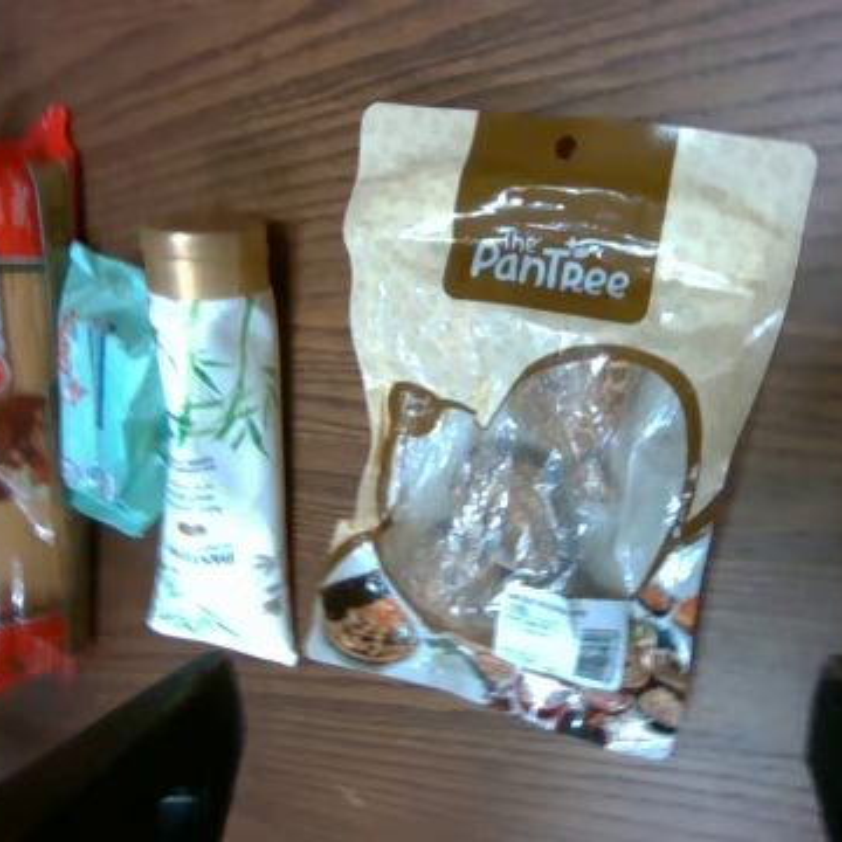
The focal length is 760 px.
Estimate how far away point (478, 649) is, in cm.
29.9
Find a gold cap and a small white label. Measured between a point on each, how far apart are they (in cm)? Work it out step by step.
Gold cap: pixel (204, 246), depth ≈ 28.5 cm
Small white label: pixel (562, 635), depth ≈ 28.2 cm
Offset across the image ≈ 19.8 cm
Depth offset = 28.5 − 28.2 = 0.3 cm
Total distance = √(offset across the image² + depth offset²) = √(19.8² + 0.3²) = 19.8 cm
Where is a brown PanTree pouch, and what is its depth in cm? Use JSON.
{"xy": [571, 244], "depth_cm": 25.2}
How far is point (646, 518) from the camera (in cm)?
26.9
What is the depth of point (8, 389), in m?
0.349
